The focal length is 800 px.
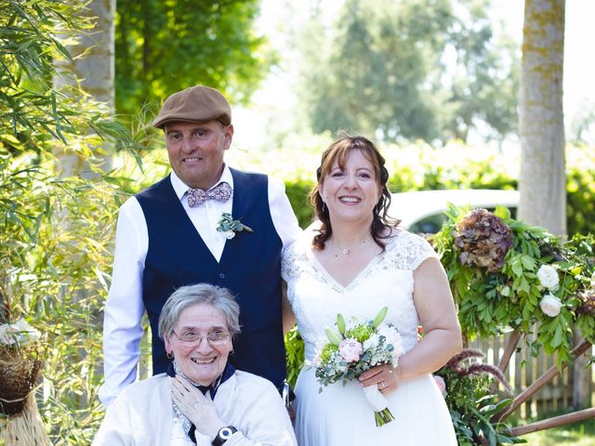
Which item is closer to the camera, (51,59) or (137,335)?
(137,335)

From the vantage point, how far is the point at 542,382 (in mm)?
4301

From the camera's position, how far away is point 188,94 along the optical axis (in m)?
2.93

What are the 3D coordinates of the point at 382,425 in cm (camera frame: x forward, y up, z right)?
(290, -73, 31)

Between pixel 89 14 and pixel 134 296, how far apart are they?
8.52 feet

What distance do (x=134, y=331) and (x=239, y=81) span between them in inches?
507

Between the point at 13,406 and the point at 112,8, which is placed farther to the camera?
the point at 112,8

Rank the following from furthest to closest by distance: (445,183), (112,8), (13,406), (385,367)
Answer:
(445,183), (112,8), (13,406), (385,367)

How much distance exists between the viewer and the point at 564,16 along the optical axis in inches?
240

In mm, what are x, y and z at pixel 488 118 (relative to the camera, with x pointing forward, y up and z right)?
(38156, 4981, 9099)

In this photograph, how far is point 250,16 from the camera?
1462cm

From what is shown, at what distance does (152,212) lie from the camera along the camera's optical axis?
2.98 meters

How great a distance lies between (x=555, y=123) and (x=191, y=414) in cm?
438

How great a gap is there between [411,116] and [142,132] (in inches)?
1202

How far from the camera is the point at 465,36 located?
37.7 meters

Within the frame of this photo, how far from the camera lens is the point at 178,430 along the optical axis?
8.83 ft

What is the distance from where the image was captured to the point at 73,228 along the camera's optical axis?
4.24 metres

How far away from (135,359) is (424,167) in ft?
24.4

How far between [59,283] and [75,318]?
609mm

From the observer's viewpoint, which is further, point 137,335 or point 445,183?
point 445,183

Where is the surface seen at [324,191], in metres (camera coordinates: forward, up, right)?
(3.06, 0.12, 0.10)

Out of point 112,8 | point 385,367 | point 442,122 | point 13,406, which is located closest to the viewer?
point 385,367

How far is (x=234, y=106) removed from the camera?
1755cm
